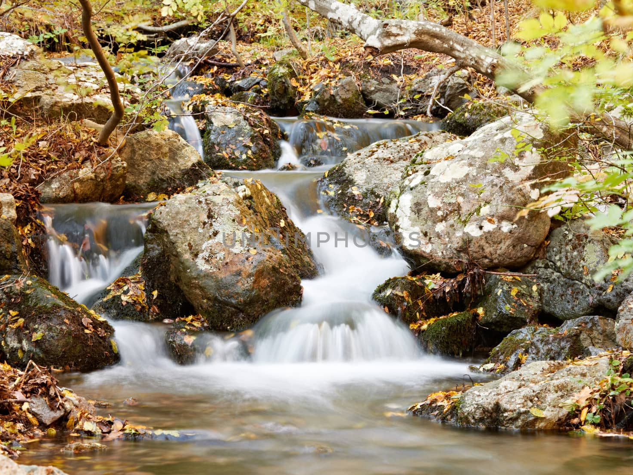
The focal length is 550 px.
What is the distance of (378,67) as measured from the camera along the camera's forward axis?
1320 cm

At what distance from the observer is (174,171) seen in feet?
28.4

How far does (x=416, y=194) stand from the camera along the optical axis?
674cm

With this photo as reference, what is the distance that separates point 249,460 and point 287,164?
7.65 metres

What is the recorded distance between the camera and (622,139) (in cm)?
371

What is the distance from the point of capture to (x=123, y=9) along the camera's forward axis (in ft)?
20.0

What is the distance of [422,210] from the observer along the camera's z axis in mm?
6609

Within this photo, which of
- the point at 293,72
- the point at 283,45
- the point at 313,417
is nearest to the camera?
the point at 313,417

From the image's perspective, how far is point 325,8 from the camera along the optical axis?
4632 millimetres

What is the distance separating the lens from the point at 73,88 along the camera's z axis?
7155 mm

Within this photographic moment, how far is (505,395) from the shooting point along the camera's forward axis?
3.72 m

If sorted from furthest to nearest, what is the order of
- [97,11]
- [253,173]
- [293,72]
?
[293,72] → [253,173] → [97,11]

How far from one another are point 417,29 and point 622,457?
308cm

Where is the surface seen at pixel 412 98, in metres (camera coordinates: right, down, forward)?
(2.21, -3.18, 12.52)

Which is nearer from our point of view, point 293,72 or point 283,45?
point 293,72

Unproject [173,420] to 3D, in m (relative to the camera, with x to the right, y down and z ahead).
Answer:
(-1.02, 1.30, 3.89)

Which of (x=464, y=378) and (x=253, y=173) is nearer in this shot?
(x=464, y=378)

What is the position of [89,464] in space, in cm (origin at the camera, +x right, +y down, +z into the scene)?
(-118, 118, 284)

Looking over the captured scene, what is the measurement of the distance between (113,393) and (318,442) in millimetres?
2069

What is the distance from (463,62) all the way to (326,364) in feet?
10.8

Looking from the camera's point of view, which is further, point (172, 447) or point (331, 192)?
point (331, 192)

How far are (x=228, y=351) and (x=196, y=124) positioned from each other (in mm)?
6212

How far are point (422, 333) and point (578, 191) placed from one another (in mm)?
4310
